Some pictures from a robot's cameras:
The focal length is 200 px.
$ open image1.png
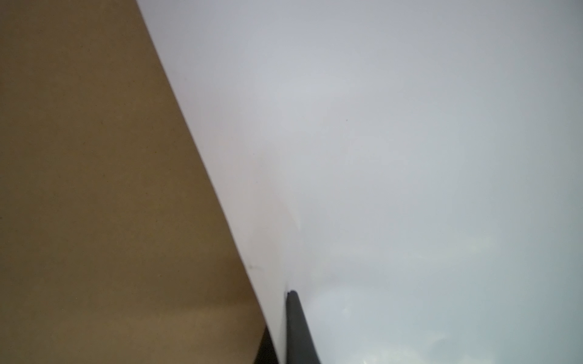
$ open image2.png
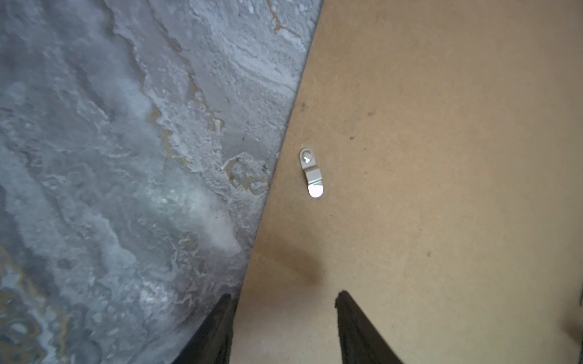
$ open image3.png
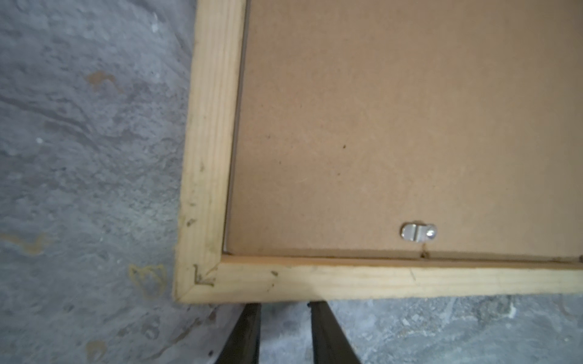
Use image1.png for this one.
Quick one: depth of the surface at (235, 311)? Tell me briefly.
I'd estimate 0.124 meters.
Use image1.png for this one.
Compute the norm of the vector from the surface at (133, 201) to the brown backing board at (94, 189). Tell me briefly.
Best guess: 0.024 meters.
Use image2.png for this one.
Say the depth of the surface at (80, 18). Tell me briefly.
0.077 meters or so.
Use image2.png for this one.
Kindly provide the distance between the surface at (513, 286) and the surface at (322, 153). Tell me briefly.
roughly 0.166 meters
